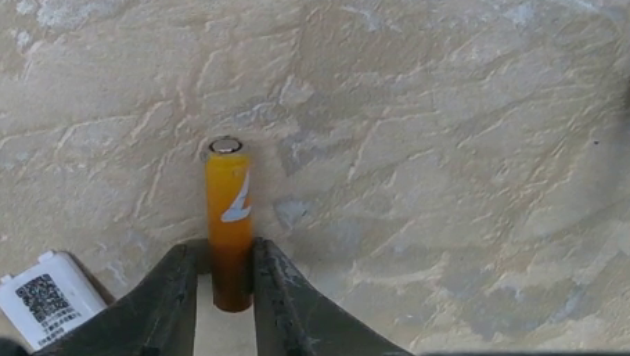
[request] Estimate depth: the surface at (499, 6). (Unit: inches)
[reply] Roughly 5.3 in from the viewpoint.
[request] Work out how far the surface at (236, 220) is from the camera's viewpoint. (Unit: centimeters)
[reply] 13.9 cm.
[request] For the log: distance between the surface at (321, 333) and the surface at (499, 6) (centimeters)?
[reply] Roughly 8.4 cm.
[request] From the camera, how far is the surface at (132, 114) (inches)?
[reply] 5.1 in.
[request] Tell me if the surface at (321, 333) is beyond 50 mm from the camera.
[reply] yep
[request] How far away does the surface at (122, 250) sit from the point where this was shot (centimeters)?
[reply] Somewhere near 14.5 cm.
